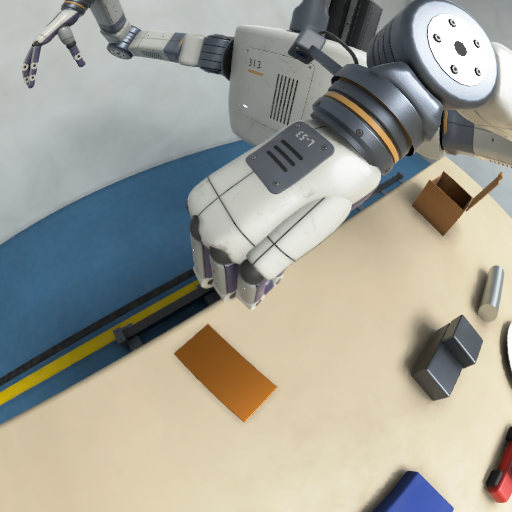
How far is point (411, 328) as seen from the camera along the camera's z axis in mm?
286

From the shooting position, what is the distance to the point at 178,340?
245 millimetres

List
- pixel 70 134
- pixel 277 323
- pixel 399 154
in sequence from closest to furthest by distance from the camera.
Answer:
pixel 399 154, pixel 277 323, pixel 70 134

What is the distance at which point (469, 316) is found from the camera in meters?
0.307

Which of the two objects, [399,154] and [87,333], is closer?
[399,154]

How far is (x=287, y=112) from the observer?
16.17 inches

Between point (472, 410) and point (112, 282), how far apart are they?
1367mm

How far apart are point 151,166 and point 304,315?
1.764 meters

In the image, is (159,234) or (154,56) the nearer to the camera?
(154,56)

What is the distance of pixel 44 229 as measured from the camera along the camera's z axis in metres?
1.218

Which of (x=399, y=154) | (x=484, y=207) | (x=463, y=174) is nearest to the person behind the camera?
(x=399, y=154)

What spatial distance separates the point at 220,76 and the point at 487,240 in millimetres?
1784

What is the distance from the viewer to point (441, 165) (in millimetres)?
650

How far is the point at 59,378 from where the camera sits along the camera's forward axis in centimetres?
77.8

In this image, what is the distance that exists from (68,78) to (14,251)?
111.3 centimetres

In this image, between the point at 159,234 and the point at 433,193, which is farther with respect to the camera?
the point at 159,234

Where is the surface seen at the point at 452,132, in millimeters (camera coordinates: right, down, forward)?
(273, -172, 241)

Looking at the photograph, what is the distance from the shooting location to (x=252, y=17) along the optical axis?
115.1 centimetres

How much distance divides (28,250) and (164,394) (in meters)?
1.625

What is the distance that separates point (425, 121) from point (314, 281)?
0.241 m

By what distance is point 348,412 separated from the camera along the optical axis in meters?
0.218

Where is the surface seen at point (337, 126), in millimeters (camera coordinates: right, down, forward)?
(41, -64, 108)

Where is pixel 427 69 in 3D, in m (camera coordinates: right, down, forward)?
(0.083, -0.090, 0.076)
